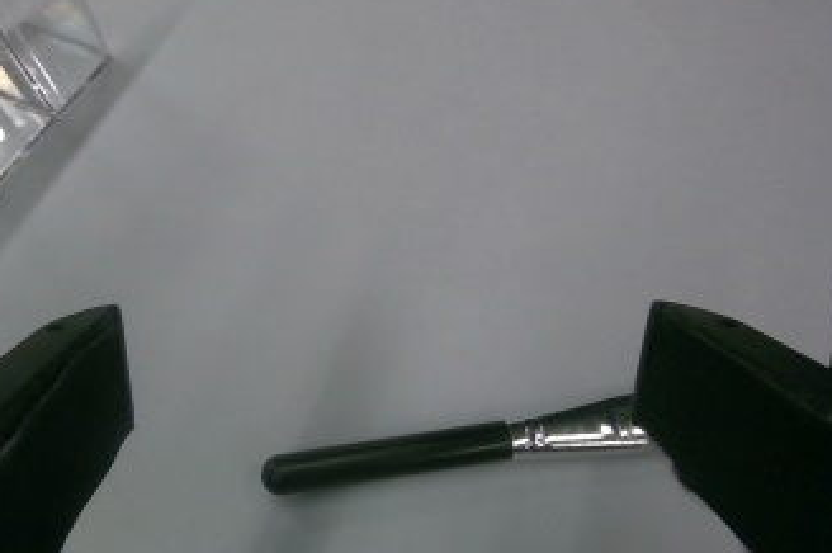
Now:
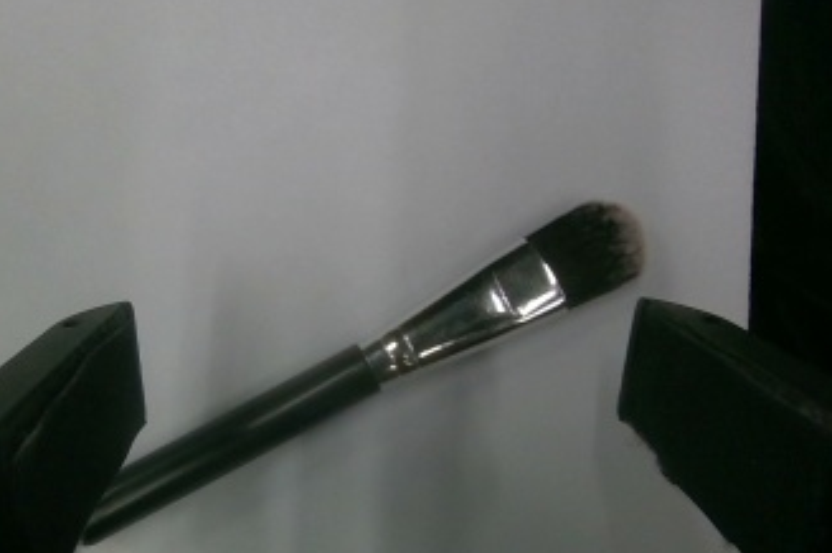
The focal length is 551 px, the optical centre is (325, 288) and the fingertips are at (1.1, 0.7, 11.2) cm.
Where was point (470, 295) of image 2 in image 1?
[592, 413]
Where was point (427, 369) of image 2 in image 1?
[553, 454]
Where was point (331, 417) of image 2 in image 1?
[471, 465]
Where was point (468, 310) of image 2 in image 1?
[588, 422]
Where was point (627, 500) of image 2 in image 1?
out of view
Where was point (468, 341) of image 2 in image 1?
[585, 444]
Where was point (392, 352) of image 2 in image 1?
[529, 434]
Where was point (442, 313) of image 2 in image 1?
[570, 418]
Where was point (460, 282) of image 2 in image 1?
[586, 403]
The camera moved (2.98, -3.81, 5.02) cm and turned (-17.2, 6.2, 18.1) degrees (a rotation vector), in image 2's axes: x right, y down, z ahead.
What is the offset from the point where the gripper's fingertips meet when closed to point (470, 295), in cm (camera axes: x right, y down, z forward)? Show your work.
Same point in image 1: (592, 413)
Lens distortion: small
With the camera's turn undone = (592, 413) rotated by (17.2, -6.2, -18.1) degrees = (521, 170)
Shift in y = 170 - 295 = -125 px
Pixels from centre = 170 - 288 = -118 px
Depth = (focal length × move down - pixels from centre × move ahead) / shift = (551 × (-3.81) - (-118) × 5.02) / (-125) = (-2099.31 - (-592.36)) / (-125) = -1506.95 / (-125) = 12.1 cm
Right of the camera = (x - centre x) × depth / focal length = (470 - 325) × 12.1 / 551 = 3.2 cm
Down from the camera = (y - centre y) × depth / focal length = (295 - 288) × 12.1 / 551 = 0.2 cm
From the fingertips = (right, down, depth) - fingertips = (3.2, 0.2, 12.1) - (1.1, 0.7, 11.2) = (2.1, -0.5, 0.9) cm
Would closing now pinch that exact spot? maybe
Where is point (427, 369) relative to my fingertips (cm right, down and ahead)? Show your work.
Same point in image 1: (553, 454)
Lens distortion: small
With the camera's turn undone = (553, 454) rotated by (17.2, -6.2, -18.1) degrees = (494, 219)
Shift in y = 219 - 369 = -150 px
Pixels from centre = 219 - 288 = -69 px
Depth = (focal length × move down - pixels from centre × move ahead) / shift = (551 × (-3.81) - (-69) × 5.02) / (-150) = (-2099.31 - (-346.38)) / (-150) = -1752.93 / (-150) = 11.7 cm
Right of the camera = (x - centre x) × depth / focal length = (427 - 325) × 11.7 / 551 = 2.2 cm
Down from the camera = (y - centre y) × depth / focal length = (369 - 288) × 11.7 / 551 = 1.7 cm
From the fingertips = (right, down, depth) - fingertips = (2.2, 1.7, 11.7) - (1.1, 0.7, 11.2) = (1.1, 1.0, 0.5) cm
Would closing now pinch that exact spot? maybe
